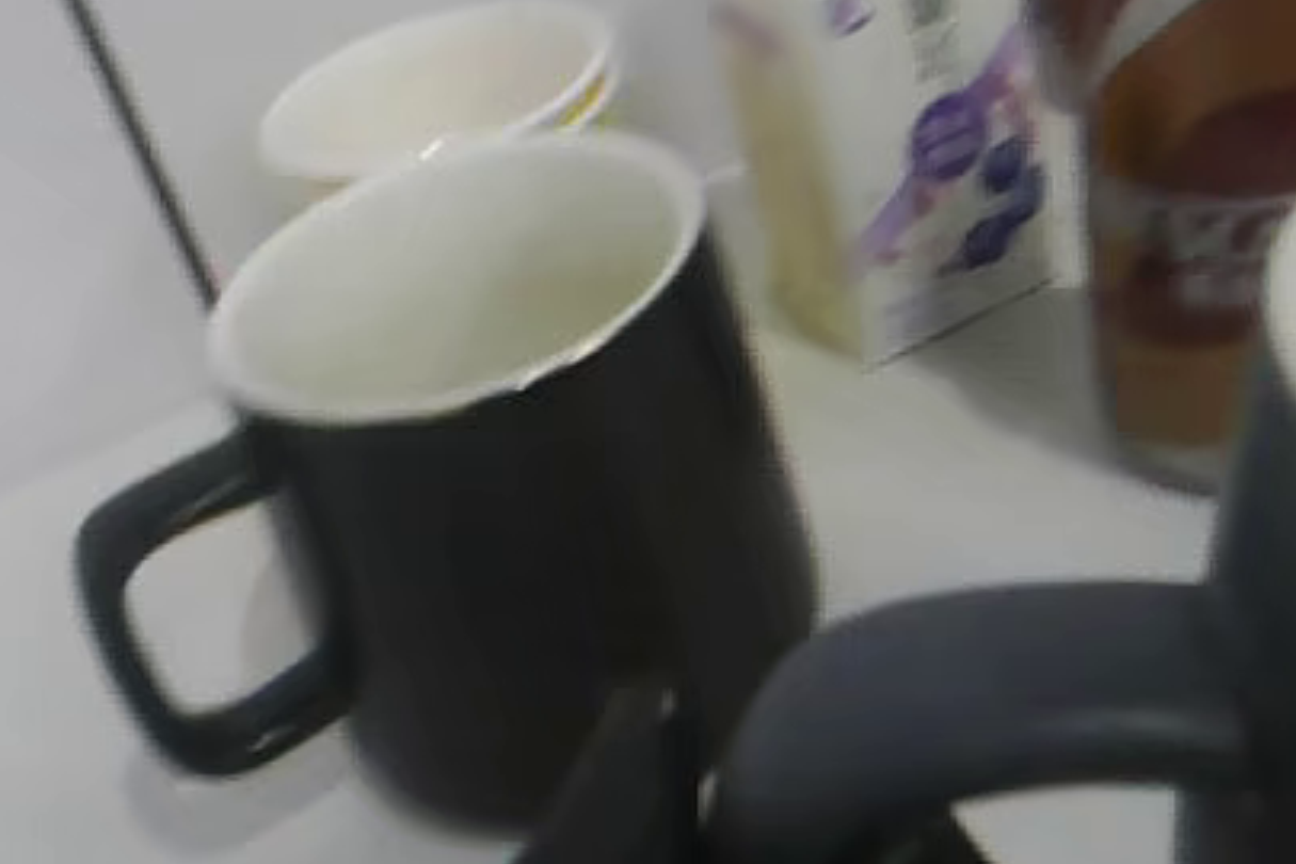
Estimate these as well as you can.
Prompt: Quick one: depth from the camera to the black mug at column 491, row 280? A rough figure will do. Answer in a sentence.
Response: Seen from the camera, the black mug at column 491, row 280 lies at a depth of 28 cm.

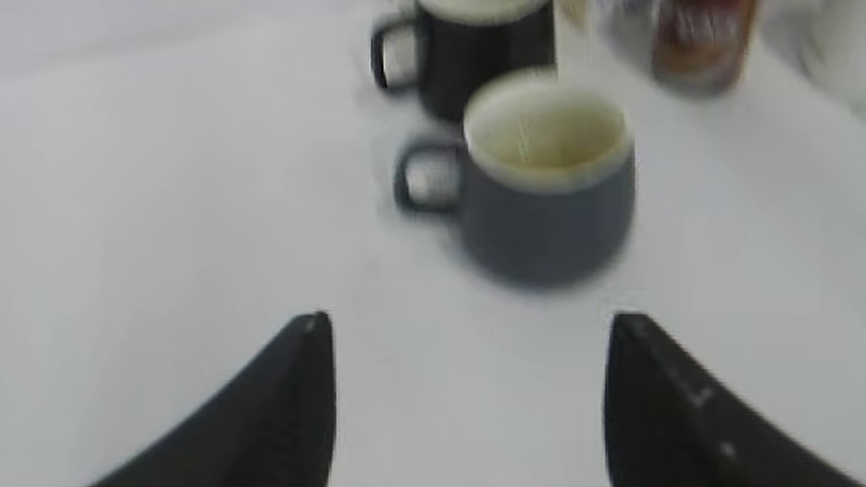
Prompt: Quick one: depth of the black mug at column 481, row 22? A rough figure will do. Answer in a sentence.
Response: Seen from the camera, the black mug at column 481, row 22 lies at a depth of 43 cm.

